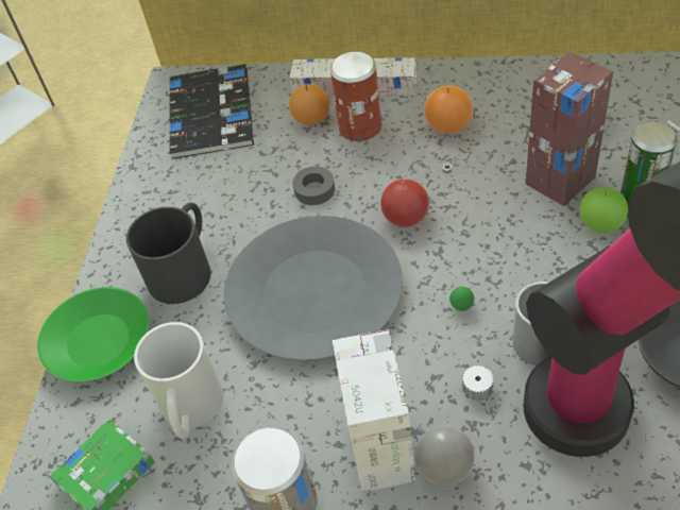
Input: the depth at the surface at x=439, y=53? I need it in cm. Roughly is fine. Tell me briefly.
Output: 147 centimeters from the camera.
Input: What distance is the surface at x=316, y=13 from the camera at? I need it in cm. Roughly is fine. Answer in a sentence.
Output: I'd estimate 143 centimeters.
Input: Please report the distance between the lens and the ball @ x=461, y=299. I need it in cm. Roughly is fine. Answer in a sentence.
Output: It's 107 centimeters away.
Input: Depth check: which is nearer the camera, the plate @ x=311, y=286 or the box @ x=102, y=469? Tell me briefly.
Output: Closer: the box
Input: From the camera, how far is the surface at x=648, y=400? I need it in cm. Roughly is fine. Tell me briefly.
Output: 98 centimeters, roughly.
